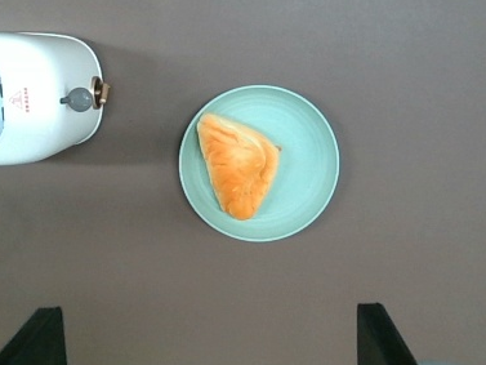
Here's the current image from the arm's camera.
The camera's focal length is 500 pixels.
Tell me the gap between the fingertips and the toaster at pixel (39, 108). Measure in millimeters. Approximately 372 millimeters.
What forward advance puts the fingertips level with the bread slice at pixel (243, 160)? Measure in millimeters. The bread slice at pixel (243, 160): 435 millimeters.
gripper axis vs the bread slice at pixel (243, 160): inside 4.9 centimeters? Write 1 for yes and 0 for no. 1
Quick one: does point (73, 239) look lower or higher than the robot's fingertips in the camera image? In the camera image, point (73, 239) appears higher than the robot's fingertips.
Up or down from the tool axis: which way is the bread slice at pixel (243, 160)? Shift down.
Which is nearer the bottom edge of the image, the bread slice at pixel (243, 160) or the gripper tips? The gripper tips are closer to the bottom edge than the bread slice at pixel (243, 160).
